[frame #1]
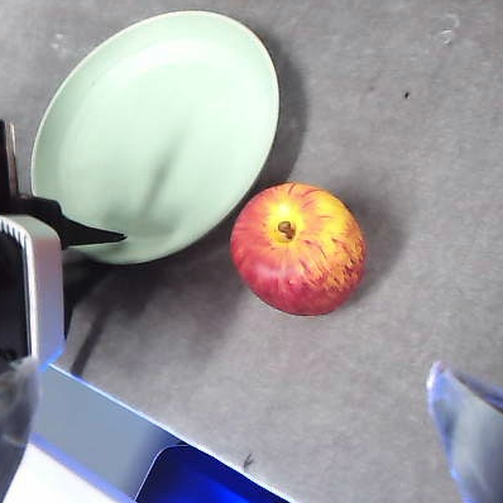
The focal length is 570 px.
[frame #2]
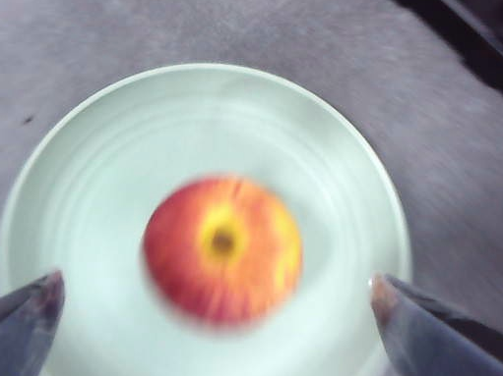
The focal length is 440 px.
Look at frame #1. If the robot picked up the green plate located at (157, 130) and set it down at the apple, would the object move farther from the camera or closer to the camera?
closer
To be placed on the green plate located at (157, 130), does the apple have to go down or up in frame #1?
up
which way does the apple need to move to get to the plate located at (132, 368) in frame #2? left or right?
left
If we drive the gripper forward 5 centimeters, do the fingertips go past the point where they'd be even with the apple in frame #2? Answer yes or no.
yes
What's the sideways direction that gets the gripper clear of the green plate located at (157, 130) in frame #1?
right
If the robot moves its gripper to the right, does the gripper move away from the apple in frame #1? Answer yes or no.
no
